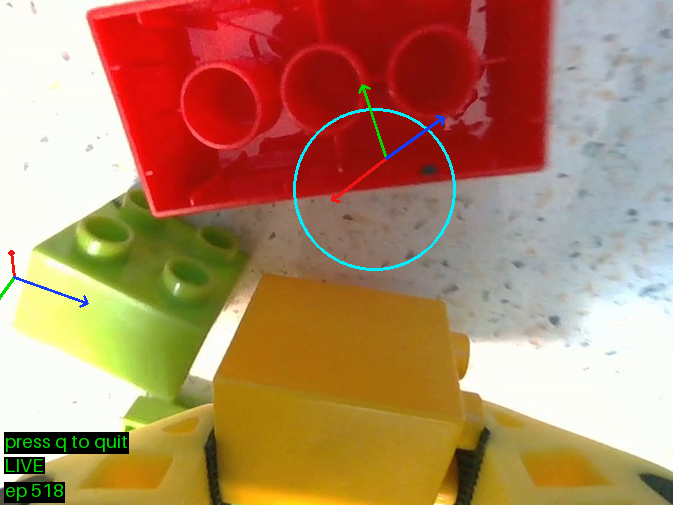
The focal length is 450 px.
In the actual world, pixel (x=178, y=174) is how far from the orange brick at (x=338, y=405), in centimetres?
4.8cm
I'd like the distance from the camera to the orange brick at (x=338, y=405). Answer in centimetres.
6.6cm
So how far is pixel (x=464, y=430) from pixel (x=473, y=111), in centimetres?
5.6cm
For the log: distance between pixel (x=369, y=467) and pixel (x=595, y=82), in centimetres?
7.9cm
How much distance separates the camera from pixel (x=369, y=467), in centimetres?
7.1cm
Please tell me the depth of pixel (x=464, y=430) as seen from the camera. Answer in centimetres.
7.3cm
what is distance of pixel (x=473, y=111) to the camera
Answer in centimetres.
8.2cm
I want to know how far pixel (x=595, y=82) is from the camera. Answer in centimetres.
8.3cm
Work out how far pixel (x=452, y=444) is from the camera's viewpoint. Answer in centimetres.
6.7cm
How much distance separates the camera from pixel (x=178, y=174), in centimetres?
7.9cm
